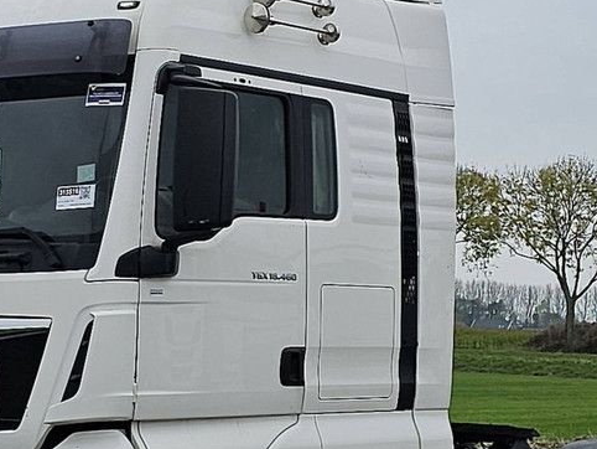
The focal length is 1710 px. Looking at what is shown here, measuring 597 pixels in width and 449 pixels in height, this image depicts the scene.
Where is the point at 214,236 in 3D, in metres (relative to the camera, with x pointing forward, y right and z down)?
(7.46, -0.37, 0.05)

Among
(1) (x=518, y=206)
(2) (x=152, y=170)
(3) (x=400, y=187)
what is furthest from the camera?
(1) (x=518, y=206)

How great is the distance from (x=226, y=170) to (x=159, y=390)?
98 centimetres

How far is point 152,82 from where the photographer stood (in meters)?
7.35

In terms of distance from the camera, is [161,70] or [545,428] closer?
[161,70]

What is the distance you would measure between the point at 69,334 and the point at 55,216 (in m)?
0.53

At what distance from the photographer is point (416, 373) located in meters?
8.60

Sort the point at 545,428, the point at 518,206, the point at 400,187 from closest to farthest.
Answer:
the point at 400,187 → the point at 545,428 → the point at 518,206

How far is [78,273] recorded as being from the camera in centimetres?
710

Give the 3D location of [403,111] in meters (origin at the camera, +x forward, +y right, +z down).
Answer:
(8.67, 0.53, -0.57)

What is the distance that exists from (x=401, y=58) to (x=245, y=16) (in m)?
1.16

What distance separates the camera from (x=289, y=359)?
7.88m

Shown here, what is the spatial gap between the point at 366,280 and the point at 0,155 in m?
1.92

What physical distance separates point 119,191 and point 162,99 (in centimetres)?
46

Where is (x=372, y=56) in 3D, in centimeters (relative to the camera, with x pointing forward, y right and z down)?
(859, 37, -84)

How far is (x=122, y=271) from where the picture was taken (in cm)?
714

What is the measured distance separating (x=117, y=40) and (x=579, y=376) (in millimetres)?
45752

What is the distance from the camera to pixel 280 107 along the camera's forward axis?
26.1 ft

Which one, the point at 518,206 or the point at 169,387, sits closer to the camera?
the point at 169,387

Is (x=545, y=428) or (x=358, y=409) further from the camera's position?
(x=545, y=428)

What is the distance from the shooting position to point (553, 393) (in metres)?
39.7

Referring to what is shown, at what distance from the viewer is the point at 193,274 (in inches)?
292

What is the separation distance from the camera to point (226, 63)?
7.75 m
